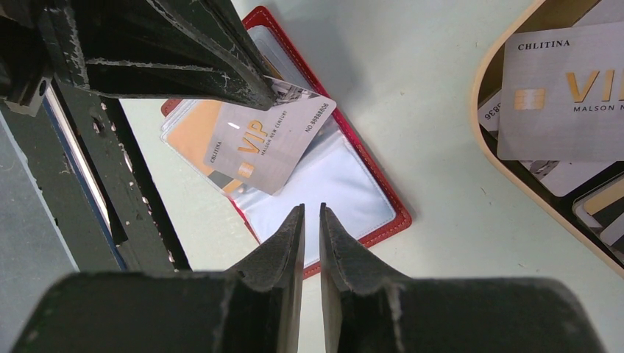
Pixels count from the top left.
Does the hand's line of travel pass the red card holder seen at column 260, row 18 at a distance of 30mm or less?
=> no
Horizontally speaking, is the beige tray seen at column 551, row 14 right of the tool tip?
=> yes
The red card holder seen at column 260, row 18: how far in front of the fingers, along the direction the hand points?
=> around 11.0cm
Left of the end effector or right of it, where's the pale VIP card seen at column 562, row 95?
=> right
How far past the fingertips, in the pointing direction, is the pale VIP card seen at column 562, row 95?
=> around 2.7cm
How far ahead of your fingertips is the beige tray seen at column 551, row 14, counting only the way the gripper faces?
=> around 5.0cm
